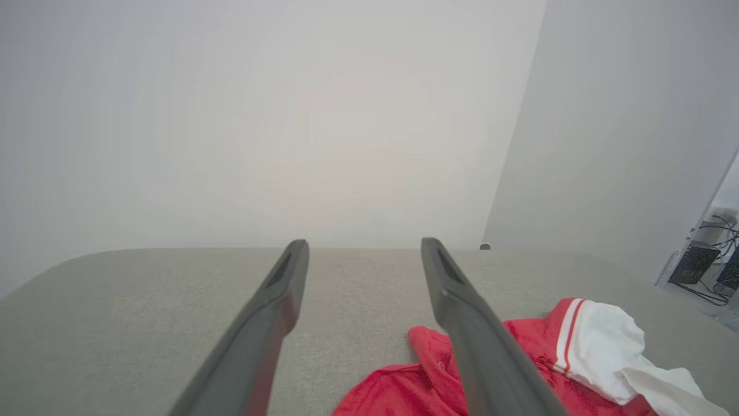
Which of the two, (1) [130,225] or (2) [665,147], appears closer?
(1) [130,225]

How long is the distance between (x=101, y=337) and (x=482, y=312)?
0.387 meters

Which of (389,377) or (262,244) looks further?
(262,244)

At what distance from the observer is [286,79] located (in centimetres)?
57.3

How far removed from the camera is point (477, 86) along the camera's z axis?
0.666 meters

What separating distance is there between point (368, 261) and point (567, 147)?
0.702 metres

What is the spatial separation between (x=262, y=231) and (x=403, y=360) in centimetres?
49.1

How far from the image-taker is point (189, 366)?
0.260m

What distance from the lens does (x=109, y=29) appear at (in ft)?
1.576

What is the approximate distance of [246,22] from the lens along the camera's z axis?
52.5 cm

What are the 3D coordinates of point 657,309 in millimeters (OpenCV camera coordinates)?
(478, 180, 439)

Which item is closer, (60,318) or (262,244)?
(60,318)

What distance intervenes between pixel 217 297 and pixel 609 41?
1.035 meters

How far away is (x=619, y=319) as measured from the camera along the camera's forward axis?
325 millimetres

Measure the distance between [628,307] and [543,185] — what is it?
1.502ft

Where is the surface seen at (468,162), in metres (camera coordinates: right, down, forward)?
(0.261, -0.098, 0.730)

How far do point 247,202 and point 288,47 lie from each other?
1.118 ft

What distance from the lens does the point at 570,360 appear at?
0.952 ft

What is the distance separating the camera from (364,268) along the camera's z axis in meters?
0.450

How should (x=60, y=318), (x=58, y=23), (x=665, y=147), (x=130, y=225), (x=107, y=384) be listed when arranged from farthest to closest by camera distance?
(x=665, y=147), (x=130, y=225), (x=58, y=23), (x=60, y=318), (x=107, y=384)

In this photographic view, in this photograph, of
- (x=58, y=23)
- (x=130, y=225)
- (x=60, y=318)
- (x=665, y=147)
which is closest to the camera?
(x=60, y=318)

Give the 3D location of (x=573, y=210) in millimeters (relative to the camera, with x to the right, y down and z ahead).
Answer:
(650, 33, 878)

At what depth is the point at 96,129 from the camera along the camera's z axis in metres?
0.530
